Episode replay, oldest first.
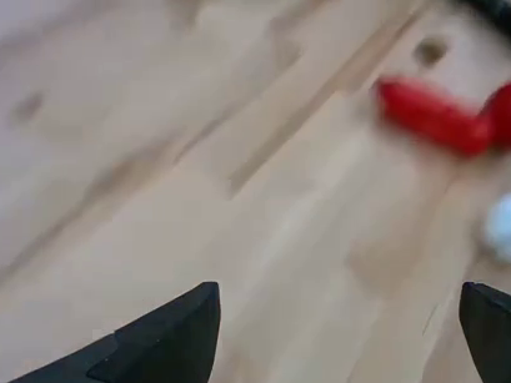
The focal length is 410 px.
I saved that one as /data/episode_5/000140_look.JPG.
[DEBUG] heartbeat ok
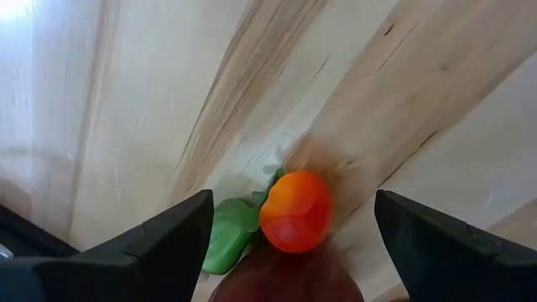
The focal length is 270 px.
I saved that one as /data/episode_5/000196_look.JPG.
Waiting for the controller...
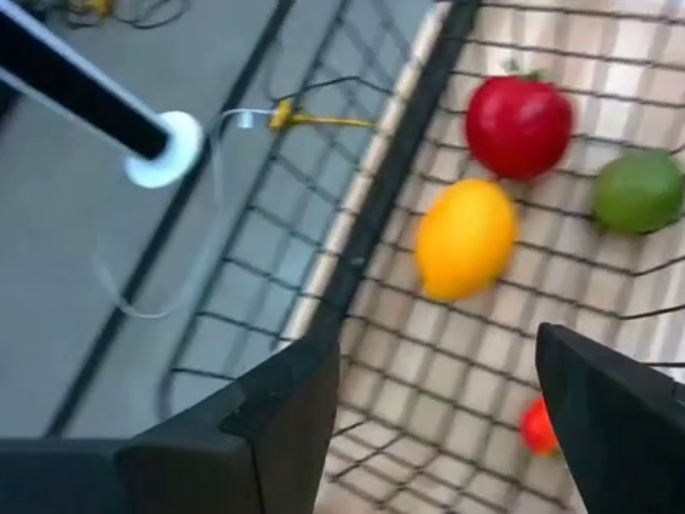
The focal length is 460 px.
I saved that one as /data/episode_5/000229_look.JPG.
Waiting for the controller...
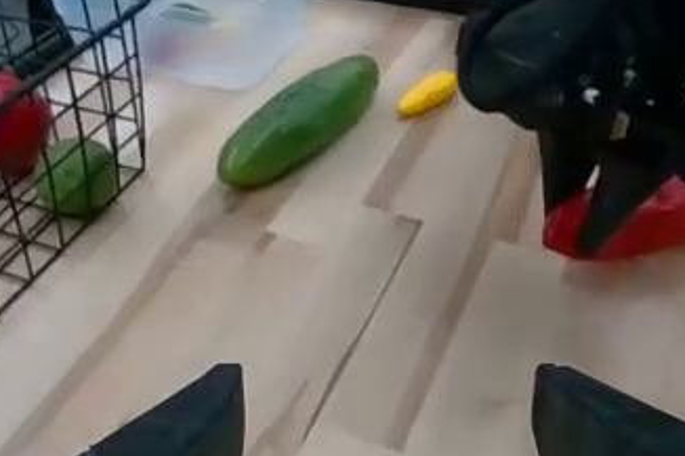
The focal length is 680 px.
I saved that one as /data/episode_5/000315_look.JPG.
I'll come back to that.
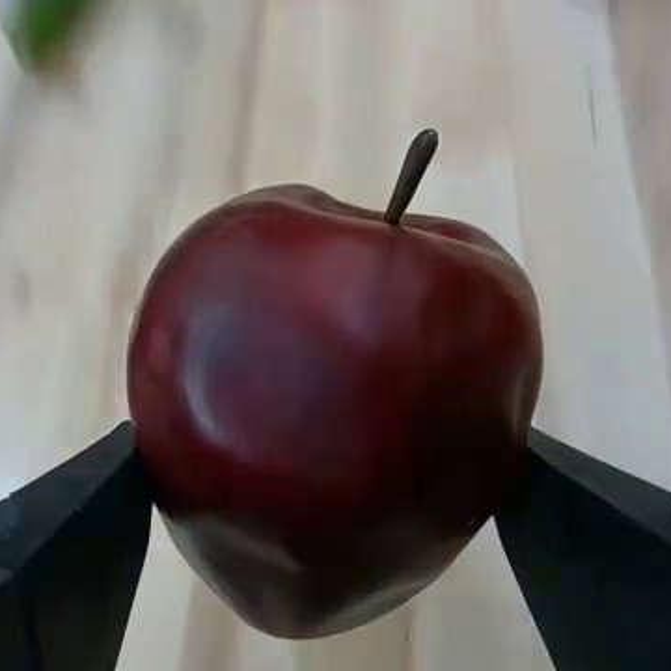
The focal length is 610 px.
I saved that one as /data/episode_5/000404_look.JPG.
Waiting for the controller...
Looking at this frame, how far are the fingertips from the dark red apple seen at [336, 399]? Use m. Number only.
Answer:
0.036
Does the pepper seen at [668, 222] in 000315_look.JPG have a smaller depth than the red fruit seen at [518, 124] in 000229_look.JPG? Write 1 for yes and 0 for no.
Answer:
0
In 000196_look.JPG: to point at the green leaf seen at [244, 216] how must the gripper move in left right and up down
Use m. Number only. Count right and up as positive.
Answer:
(-0.023, -0.016)
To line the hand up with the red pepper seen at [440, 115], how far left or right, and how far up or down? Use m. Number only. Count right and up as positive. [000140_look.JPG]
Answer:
(+0.108, +0.028)
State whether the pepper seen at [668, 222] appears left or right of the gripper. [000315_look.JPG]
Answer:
right
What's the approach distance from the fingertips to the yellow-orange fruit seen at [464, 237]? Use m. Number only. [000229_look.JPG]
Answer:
0.155
